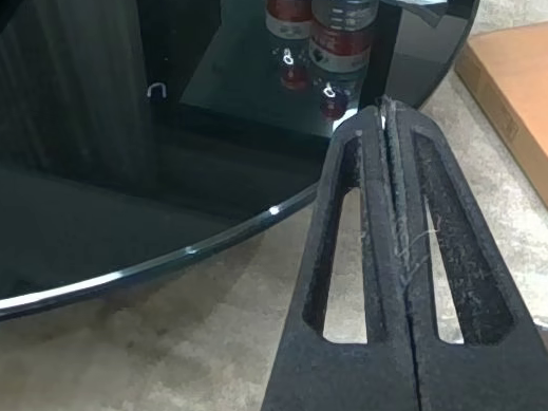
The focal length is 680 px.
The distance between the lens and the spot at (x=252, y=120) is 469 millimetres.
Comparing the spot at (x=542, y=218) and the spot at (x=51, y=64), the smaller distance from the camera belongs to the spot at (x=51, y=64).
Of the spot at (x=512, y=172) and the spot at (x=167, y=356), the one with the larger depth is the spot at (x=512, y=172).
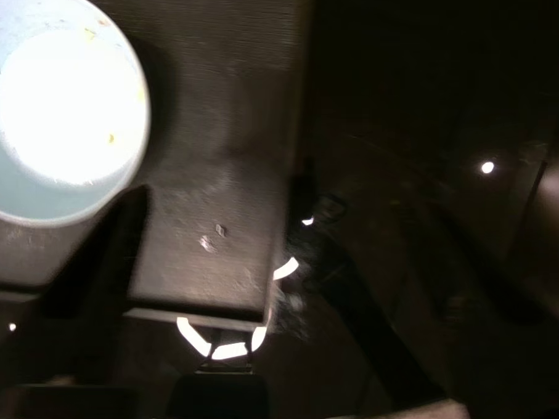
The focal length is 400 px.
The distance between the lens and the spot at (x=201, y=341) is 241 millimetres.
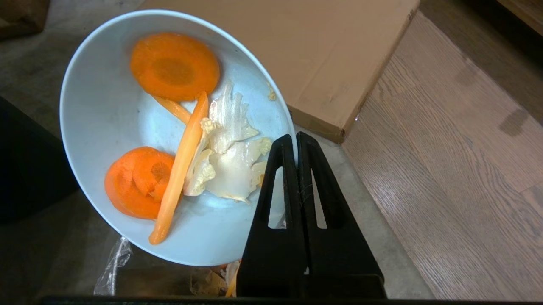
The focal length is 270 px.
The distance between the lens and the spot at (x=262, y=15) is 756 millimetres.
